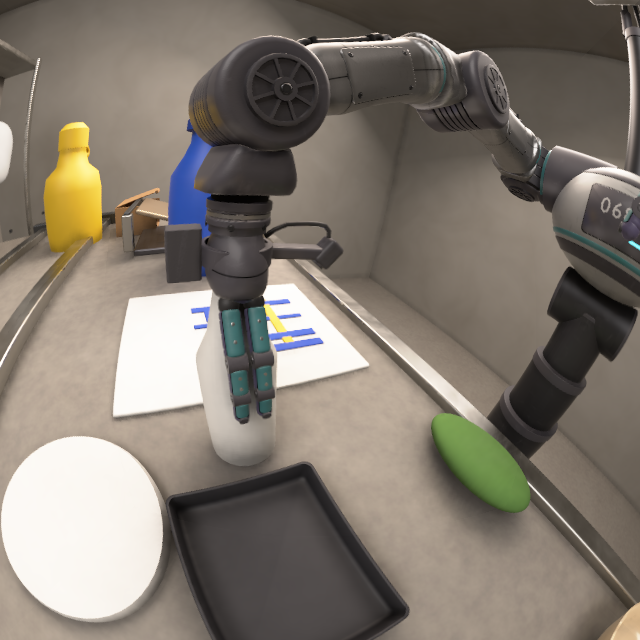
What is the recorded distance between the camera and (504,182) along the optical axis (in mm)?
342

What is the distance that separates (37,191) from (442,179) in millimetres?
3045

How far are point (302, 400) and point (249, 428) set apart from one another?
0.113 metres

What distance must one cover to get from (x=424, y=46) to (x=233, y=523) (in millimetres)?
384

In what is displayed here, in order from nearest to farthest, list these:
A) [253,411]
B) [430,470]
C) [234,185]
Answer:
[234,185]
[253,411]
[430,470]

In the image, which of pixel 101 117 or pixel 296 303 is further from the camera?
pixel 101 117

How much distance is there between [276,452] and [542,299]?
1855 mm

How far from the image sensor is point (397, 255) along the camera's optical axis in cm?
247.7

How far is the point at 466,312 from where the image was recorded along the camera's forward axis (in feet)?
6.247

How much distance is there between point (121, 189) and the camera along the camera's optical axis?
1.368 m

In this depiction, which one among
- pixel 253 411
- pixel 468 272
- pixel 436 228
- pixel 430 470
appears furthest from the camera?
pixel 436 228

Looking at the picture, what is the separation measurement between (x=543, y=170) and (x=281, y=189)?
15.65 inches

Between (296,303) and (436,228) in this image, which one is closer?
(296,303)

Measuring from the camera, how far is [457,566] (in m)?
0.144

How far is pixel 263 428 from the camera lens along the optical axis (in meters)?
0.199

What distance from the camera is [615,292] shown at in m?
0.206

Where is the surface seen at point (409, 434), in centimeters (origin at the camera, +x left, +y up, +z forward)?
(-9.8, -12.6, 27.4)

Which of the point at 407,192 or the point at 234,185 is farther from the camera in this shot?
the point at 407,192

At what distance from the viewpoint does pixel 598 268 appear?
0.210m

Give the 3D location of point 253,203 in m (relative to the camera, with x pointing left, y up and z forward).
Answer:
(0.034, 0.059, 0.128)

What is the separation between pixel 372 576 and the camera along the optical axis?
13.3cm

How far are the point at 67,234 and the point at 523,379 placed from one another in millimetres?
1122

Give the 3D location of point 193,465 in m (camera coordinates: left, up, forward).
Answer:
(0.111, -0.128, 0.201)
